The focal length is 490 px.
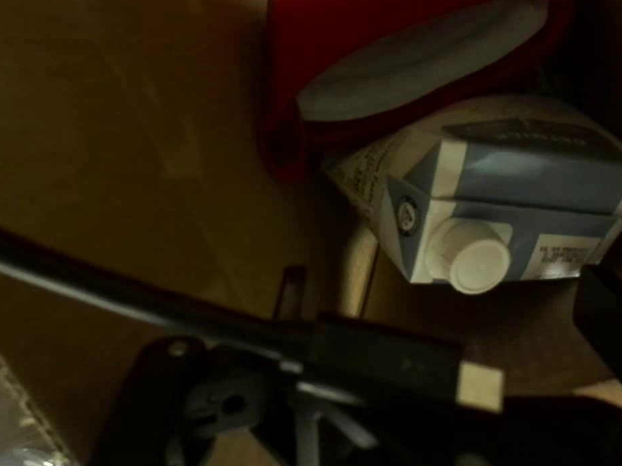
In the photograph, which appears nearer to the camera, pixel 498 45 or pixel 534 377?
pixel 534 377

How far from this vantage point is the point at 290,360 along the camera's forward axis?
100 millimetres

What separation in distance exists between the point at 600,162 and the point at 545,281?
0.068m

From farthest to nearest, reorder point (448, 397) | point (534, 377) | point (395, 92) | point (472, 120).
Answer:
point (395, 92) → point (472, 120) → point (534, 377) → point (448, 397)

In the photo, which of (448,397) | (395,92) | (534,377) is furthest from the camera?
(395,92)

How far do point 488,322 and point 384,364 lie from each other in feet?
0.497

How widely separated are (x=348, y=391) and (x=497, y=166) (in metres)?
0.126

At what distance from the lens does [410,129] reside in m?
0.224

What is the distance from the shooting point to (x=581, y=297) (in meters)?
0.151

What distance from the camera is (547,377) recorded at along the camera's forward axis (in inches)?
7.04

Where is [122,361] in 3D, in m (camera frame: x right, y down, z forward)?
(-0.051, 0.035, 0.139)

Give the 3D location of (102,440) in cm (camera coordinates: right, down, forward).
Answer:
(-3.5, 3.5, 8.7)

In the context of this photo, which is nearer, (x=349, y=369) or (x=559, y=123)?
(x=349, y=369)

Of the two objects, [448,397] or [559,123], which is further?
[559,123]

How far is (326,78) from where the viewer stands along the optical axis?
0.259 meters

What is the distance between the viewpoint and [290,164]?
261 mm

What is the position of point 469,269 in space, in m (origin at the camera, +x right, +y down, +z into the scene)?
(0.061, 0.014, 0.186)

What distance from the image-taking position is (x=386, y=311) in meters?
0.279

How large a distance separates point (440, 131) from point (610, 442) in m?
0.148

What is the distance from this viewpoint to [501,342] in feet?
0.686

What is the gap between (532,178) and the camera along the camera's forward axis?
0.186 metres

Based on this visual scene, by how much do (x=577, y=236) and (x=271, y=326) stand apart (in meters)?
0.157

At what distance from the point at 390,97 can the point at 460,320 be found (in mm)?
120
